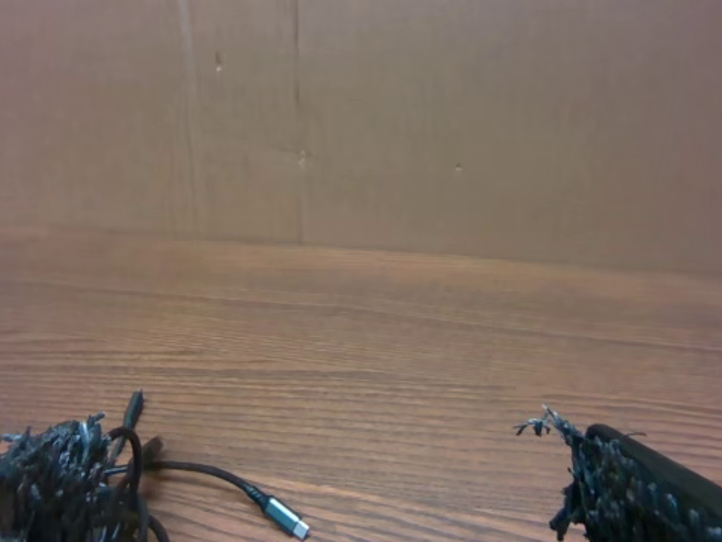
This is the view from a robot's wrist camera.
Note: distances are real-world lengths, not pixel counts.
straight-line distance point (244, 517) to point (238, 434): 0.068m.
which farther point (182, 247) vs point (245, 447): Point (182, 247).
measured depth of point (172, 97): 0.599m.
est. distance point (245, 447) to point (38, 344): 0.247m.
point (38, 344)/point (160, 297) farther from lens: Point (160, 297).
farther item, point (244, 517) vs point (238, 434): Point (238, 434).
